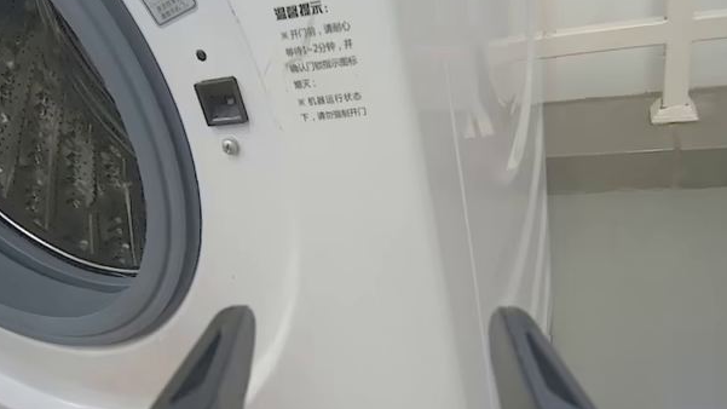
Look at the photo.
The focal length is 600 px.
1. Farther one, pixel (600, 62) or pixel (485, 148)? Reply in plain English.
Between pixel (600, 62) and pixel (485, 148), the greater distance from the camera belongs to pixel (600, 62).
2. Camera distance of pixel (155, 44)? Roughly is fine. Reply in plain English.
The camera sees pixel (155, 44) at a depth of 248 mm.
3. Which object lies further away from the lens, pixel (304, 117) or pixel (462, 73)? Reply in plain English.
Between pixel (304, 117) and pixel (462, 73), the greater distance from the camera belongs to pixel (462, 73).
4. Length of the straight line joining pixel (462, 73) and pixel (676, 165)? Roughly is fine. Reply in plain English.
The vector from pixel (462, 73) to pixel (676, 165) has a length of 680 mm.
